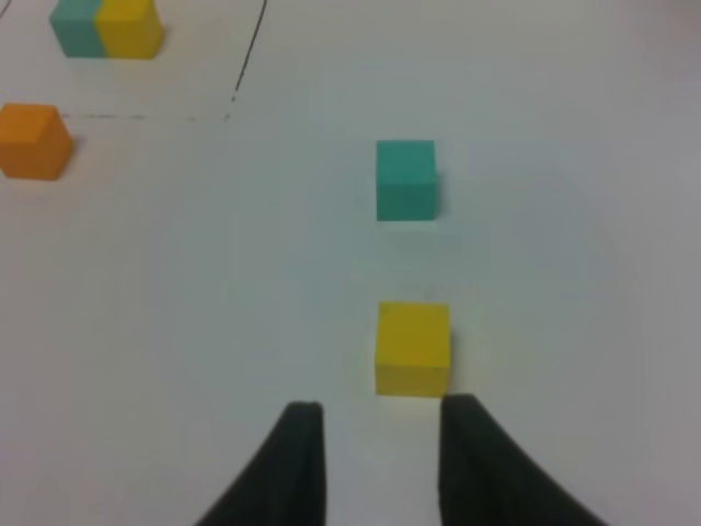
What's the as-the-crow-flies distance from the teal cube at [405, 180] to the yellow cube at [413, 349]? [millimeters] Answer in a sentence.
Measured in 3D, the distance from the teal cube at [405, 180] to the yellow cube at [413, 349] is 119 millimeters.
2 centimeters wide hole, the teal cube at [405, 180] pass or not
nope
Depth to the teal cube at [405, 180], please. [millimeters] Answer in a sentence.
In camera coordinates, the teal cube at [405, 180] has a depth of 412 millimeters.
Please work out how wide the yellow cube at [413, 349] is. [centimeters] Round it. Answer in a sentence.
The real-world width of the yellow cube at [413, 349] is close to 4 centimeters.
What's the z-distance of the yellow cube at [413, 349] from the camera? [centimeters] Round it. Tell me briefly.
The depth of the yellow cube at [413, 349] is 34 centimeters.
